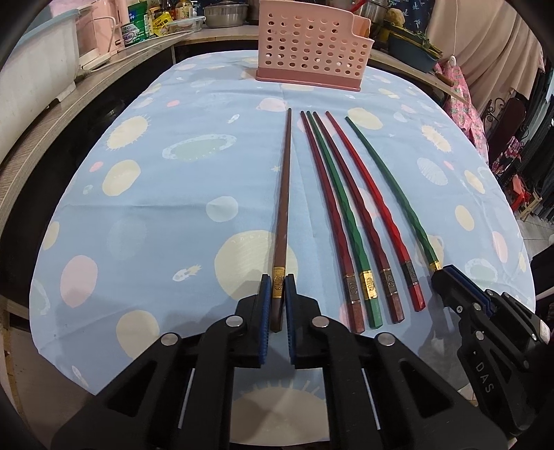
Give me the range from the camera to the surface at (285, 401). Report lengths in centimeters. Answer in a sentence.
The photo places the surface at (285, 401) at a depth of 9.1 centimetres.

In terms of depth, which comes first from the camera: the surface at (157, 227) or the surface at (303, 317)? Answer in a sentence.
Of the surface at (157, 227) and the surface at (303, 317), the one in front from the camera's view is the surface at (303, 317).

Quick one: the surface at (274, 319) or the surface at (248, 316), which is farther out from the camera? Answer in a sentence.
Of the surface at (248, 316) and the surface at (274, 319), the more remote from the camera is the surface at (274, 319).

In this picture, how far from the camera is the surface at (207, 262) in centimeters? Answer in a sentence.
The camera is separated from the surface at (207, 262) by 13.4 centimetres.

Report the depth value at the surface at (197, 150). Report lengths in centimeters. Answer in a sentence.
The estimated depth of the surface at (197, 150) from the camera is 18.7 centimetres.

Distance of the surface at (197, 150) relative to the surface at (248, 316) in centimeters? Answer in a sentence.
The vector from the surface at (248, 316) to the surface at (197, 150) has a length of 16.5 centimetres.

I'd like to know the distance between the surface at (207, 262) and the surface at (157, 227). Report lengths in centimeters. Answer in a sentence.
The Euclidean distance from the surface at (207, 262) to the surface at (157, 227) measures 5.2 centimetres.

